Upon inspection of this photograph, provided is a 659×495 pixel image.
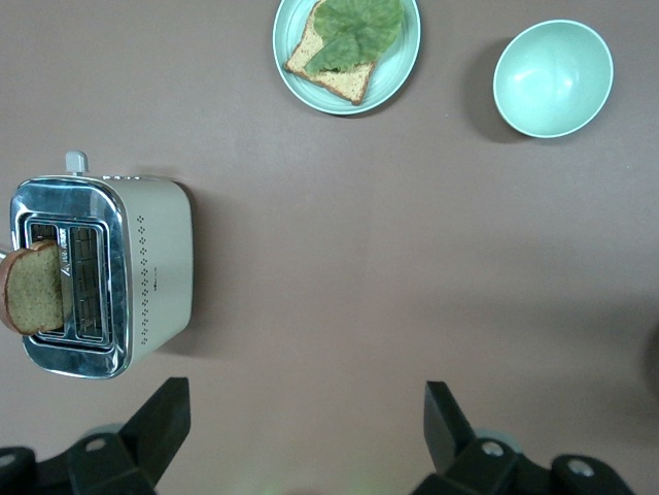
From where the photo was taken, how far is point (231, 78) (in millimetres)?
583

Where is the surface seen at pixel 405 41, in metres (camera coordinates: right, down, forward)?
(0.097, -0.281, 0.530)

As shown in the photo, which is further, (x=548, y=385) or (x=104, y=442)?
(x=548, y=385)

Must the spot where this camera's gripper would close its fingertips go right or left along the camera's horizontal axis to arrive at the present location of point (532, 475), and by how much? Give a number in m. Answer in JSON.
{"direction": "right", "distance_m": 0.062}

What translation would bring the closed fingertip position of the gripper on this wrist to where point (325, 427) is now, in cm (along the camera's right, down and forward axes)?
(-0.1, 22.8, 49.3)

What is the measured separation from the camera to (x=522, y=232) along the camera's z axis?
563 mm

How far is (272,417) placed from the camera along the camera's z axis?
66.9 cm

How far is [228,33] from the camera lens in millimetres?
573

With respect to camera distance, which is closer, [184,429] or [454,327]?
[184,429]

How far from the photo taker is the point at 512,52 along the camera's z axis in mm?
495

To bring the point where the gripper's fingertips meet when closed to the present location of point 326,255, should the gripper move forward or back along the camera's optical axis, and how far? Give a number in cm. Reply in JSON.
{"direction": "forward", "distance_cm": 44.3}

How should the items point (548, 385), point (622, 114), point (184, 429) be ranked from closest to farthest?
1. point (184, 429)
2. point (622, 114)
3. point (548, 385)

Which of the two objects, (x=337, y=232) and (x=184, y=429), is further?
(x=337, y=232)

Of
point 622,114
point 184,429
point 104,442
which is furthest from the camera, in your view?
point 622,114

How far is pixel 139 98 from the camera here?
60.7 cm

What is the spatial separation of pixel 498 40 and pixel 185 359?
675 millimetres

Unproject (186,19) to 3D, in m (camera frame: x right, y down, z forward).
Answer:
(-0.213, -0.340, 0.578)

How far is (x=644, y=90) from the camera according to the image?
0.512m

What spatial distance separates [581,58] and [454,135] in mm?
172

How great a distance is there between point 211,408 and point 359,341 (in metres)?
0.288

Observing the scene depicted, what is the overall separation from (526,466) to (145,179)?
0.568 m

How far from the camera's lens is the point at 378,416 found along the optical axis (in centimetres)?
64.1

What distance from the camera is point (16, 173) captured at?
0.657m

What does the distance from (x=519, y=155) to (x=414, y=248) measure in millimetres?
191

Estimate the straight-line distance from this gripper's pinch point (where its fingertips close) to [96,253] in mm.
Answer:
436

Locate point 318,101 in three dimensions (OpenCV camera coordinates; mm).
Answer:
(-20, -211, 560)

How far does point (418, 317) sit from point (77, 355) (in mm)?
463
